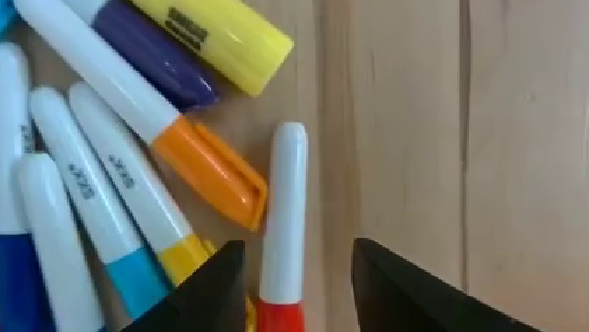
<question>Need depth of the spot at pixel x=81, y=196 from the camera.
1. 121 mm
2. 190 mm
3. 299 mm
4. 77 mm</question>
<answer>1</answer>
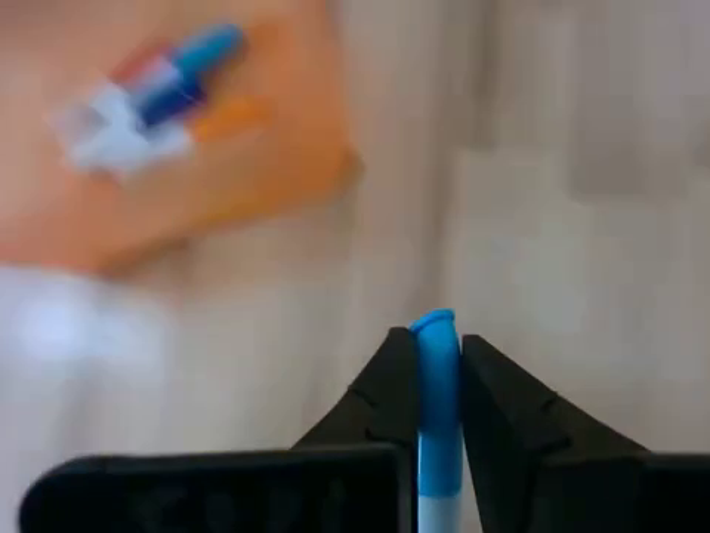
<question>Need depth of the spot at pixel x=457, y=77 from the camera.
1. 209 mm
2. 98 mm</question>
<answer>1</answer>
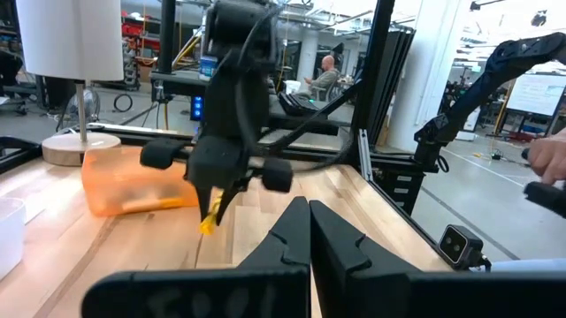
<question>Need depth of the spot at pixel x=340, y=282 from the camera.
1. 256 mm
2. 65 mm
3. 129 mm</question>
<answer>2</answer>
